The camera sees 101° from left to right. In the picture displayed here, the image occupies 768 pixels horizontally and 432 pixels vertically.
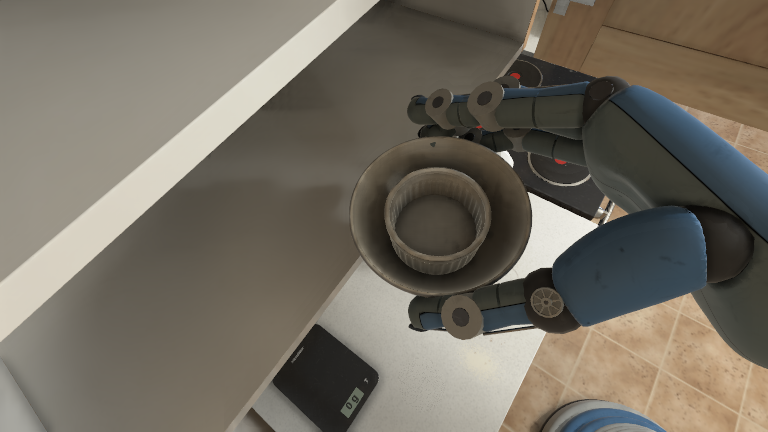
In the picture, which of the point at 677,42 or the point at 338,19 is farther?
the point at 677,42

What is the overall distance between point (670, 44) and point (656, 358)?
1706 mm

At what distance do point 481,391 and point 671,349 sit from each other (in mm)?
1401

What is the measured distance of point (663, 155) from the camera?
0.162 metres

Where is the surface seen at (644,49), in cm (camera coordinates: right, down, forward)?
(32.9, -21.1, 40.4)

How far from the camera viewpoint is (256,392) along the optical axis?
30.5cm

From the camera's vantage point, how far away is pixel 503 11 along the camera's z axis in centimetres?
47.2

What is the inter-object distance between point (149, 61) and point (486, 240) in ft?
0.895

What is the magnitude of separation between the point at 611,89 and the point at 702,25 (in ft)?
1.047

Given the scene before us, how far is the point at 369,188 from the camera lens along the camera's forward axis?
11.82 inches

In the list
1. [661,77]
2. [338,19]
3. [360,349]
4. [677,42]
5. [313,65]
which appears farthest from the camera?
[360,349]

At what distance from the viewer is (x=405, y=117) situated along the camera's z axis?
0.444 metres

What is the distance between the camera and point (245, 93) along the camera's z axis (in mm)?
153

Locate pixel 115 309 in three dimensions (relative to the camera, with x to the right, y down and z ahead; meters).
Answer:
(-0.299, 0.104, 0.356)

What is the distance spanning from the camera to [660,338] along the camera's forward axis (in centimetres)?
154.3

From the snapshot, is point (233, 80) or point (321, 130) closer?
point (233, 80)

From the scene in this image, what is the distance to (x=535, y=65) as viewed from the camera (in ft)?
3.946

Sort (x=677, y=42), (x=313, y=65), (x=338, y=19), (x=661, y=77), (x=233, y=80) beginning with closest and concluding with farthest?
(x=233, y=80) → (x=338, y=19) → (x=677, y=42) → (x=661, y=77) → (x=313, y=65)

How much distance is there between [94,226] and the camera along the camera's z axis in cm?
12.7

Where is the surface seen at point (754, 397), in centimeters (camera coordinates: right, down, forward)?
(162.5, 79.6, 140.3)

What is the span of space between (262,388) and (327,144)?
0.296m

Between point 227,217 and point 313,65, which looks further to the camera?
point 313,65

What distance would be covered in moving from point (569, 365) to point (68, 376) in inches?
70.60
